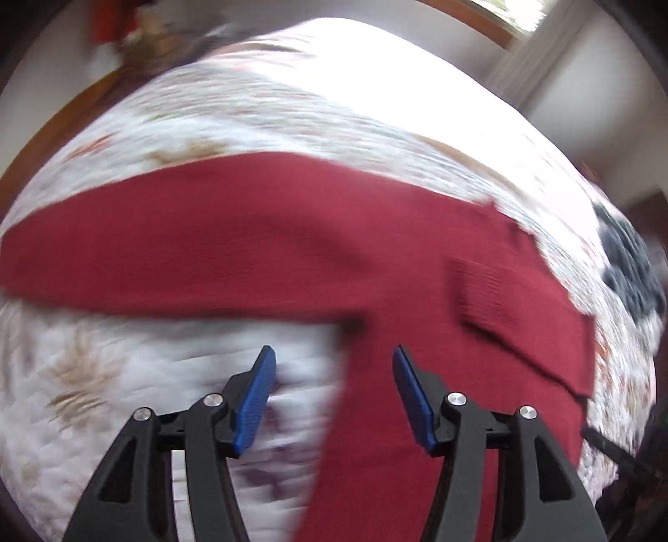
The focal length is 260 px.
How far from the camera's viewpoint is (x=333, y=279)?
187 millimetres

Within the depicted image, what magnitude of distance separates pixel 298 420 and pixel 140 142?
0.330 meters

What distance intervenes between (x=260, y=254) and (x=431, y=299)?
0.493ft

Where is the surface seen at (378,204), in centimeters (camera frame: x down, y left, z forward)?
(-7.9, -4.5, 24.7)

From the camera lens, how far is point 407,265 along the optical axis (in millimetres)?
226

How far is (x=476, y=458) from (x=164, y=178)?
28.3 cm

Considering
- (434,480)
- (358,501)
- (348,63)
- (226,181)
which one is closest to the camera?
(358,501)

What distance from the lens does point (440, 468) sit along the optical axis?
0.154 meters

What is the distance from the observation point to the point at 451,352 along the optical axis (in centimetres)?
20.1

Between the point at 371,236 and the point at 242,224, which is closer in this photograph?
the point at 242,224

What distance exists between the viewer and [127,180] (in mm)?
178

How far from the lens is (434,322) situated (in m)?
0.209

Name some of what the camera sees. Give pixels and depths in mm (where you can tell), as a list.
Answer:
- folded sleeve [493,288]: 246 mm
- dark grey-blue crumpled cloth [631,267]

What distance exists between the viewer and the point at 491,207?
0.326 m

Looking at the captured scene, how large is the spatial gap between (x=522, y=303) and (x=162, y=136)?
480 mm

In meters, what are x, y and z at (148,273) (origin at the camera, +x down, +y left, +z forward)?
(-0.008, 0.135, 0.151)

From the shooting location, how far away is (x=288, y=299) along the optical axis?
169mm

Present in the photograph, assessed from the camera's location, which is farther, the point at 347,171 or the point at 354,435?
the point at 347,171
